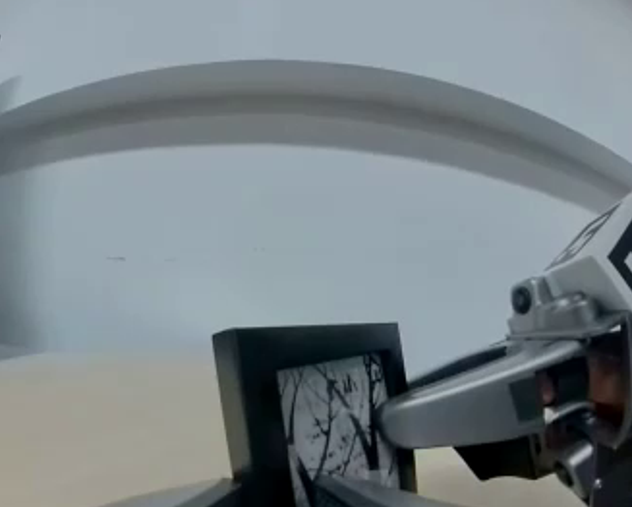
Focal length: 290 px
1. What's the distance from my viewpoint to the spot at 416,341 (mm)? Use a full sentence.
Looking through the camera, the spot at 416,341 is about 748mm away.
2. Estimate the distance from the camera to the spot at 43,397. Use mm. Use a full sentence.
The distance from the camera to the spot at 43,397 comes out to 298mm.
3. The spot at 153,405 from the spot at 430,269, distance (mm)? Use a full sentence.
The distance of the spot at 153,405 from the spot at 430,269 is about 709mm.
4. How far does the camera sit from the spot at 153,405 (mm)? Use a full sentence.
From the viewpoint of this photo, the spot at 153,405 is 350mm away.
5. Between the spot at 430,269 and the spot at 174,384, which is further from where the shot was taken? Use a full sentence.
Between the spot at 430,269 and the spot at 174,384, the one that lies farther from the camera is the spot at 430,269.
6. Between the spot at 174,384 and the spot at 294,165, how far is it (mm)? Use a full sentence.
The estimated distance from the spot at 174,384 to the spot at 294,165 is 596mm.
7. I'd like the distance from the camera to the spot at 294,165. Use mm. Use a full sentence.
The spot at 294,165 sits 773mm from the camera.
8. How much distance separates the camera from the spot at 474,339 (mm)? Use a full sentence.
The spot at 474,339 is at a depth of 759mm.
